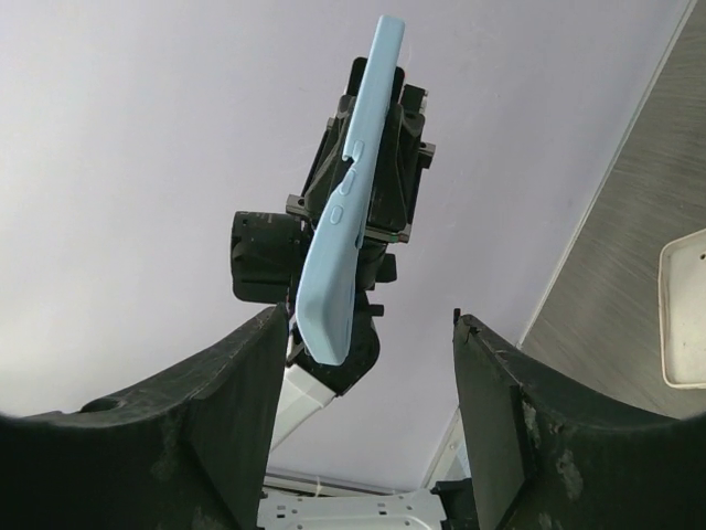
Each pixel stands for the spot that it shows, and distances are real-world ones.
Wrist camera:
**Question:** Please determine how far apart pixel (643, 415) and pixel (213, 75) are.
**Answer:** about 25.6 inches

**Question:** How much is the distance from pixel (456, 501) to pixel (305, 360)?
**Answer:** about 10.5 inches

**Question:** What's the distance to pixel (643, 415) from the camera position?
**Answer:** about 2.6 inches

**Question:** How far does pixel (456, 501) lie from the point of view of this shot?
**Answer:** about 20.1 inches

**Question:** How distant is pixel (243, 165) from pixel (382, 352)?
**Answer:** about 14.4 inches

**Question:** is pixel (213, 75) closer than 49 inches to the camera
**Answer:** yes

**Question:** Along the viewing direction, how far away is pixel (295, 141)?
**Answer:** about 25.8 inches

